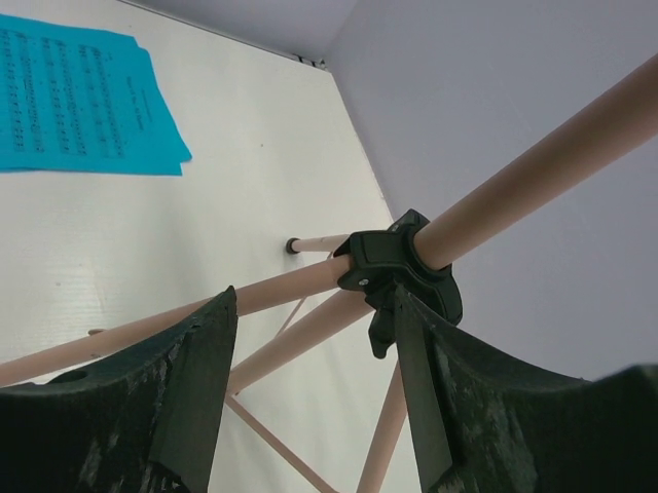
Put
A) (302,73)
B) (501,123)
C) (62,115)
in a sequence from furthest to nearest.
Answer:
1. (302,73)
2. (501,123)
3. (62,115)

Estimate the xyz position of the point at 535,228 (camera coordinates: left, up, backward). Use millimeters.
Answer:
(-243, 24, -480)

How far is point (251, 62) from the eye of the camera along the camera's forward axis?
654 mm

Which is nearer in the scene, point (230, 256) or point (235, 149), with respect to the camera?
point (230, 256)

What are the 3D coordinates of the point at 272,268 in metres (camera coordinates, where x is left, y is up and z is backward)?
(0.069, -0.023, -0.474)

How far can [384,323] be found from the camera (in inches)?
6.89

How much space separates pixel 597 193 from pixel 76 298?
521mm

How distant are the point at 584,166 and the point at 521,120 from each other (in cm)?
41.8

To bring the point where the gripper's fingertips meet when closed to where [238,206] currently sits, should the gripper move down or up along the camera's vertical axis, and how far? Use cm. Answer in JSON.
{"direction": "up", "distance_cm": 7.0}

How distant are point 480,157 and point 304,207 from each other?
246 millimetres

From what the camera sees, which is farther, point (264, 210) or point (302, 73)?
point (302, 73)

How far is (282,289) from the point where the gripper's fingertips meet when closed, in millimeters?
38

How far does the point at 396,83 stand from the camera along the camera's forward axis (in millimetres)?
658

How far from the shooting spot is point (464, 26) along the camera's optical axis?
0.559 metres

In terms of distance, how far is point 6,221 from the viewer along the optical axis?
0.343m

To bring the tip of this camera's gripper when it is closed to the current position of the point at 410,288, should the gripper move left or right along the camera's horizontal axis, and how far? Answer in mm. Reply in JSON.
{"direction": "right", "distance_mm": 40}

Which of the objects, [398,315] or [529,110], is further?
[529,110]

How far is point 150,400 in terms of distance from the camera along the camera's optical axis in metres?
0.077

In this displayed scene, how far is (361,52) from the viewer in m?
0.726

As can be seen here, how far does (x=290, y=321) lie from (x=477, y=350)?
374 mm

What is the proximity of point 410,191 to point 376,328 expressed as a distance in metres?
0.481

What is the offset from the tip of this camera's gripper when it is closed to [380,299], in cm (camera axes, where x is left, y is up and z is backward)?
(-2.7, -0.2, -2.7)

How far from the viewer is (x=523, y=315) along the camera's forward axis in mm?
486

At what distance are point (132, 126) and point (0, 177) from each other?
144 millimetres

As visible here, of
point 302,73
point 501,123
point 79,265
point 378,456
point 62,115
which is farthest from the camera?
point 302,73

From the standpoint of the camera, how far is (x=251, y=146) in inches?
21.88

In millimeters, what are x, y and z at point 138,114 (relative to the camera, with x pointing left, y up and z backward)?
(230, 159, -475)
